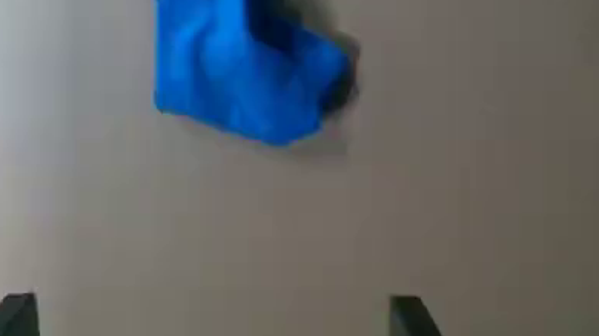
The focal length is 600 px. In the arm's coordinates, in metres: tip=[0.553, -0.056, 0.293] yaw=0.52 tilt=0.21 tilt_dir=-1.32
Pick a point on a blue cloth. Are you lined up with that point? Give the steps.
Blue cloth: at (235, 51)
Going straight down, the gripper lands at: (259, 60)
Gap right in the image: about -0.015 m
Gap up in the image: about 0.005 m
Image right, in the arm's axes = (cos(yaw), sin(yaw)) = (cos(0.52), sin(0.52)) = (0.868, 0.497)
Image up, in the arm's axes = (-sin(yaw), cos(yaw)) = (-0.497, 0.868)
Move = gap right * image right + gap up * image up = -0.015 * (0.868, 0.497) + 0.005 * (-0.497, 0.868) = (-0.016, -0.003) m
Target = tip + move = (0.553, -0.056) + (-0.016, -0.003) = (0.537, -0.059) m
Length of the move = sqrt((-0.016)^2 + (-0.003)^2) = 0.016 m
Lined up (within 0.02 m)? 0.016 < 0.02, so yes
